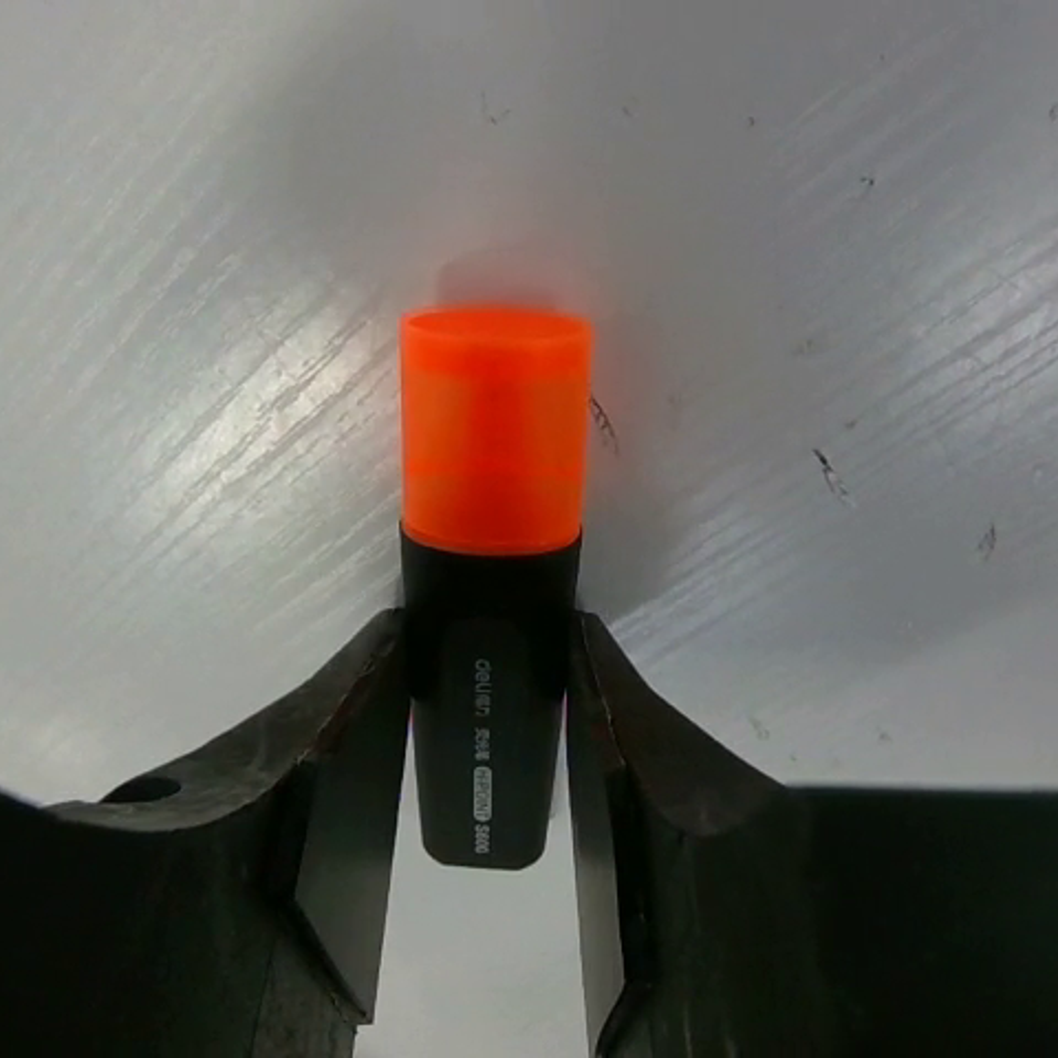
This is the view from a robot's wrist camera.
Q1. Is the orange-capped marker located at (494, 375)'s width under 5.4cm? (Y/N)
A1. Y

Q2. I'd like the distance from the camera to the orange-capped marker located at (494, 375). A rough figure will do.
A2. 11cm

